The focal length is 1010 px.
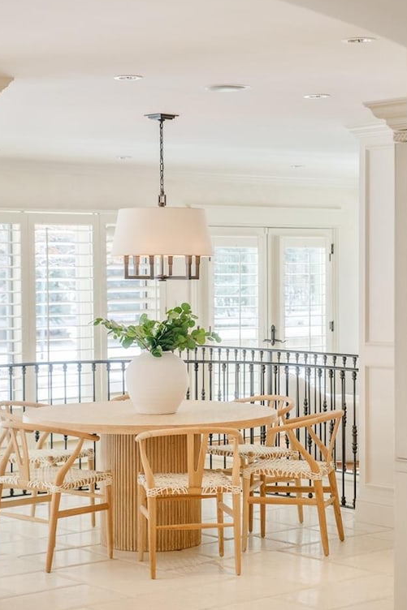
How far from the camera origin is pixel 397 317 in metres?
3.54

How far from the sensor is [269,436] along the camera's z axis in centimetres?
611

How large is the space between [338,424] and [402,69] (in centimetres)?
222

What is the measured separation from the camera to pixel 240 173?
10.0 meters

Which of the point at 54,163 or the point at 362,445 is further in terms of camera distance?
the point at 54,163

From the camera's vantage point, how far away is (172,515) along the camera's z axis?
583 centimetres

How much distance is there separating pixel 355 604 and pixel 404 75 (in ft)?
8.49

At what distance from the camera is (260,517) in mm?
6284

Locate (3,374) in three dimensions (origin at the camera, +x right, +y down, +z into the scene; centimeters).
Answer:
(-173, 60, 870)

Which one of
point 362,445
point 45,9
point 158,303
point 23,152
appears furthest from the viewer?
point 158,303

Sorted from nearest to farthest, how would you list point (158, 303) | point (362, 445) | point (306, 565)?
point (306, 565) → point (362, 445) → point (158, 303)

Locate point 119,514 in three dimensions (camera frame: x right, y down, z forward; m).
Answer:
(-0.49, 1.22, 5.89)

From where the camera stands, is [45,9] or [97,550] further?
[97,550]

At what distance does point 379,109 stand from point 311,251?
207 inches

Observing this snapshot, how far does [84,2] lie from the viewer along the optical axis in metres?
3.56

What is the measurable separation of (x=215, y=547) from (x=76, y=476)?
3.24ft

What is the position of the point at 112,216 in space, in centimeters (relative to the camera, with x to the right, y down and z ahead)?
(-86, -83, 950)

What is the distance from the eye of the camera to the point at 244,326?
10.4m

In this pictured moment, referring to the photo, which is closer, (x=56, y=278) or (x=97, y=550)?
(x=97, y=550)

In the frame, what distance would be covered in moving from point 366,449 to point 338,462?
7.87 ft

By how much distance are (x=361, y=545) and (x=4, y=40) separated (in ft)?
11.8

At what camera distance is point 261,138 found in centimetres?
759

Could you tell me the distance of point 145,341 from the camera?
5.83m
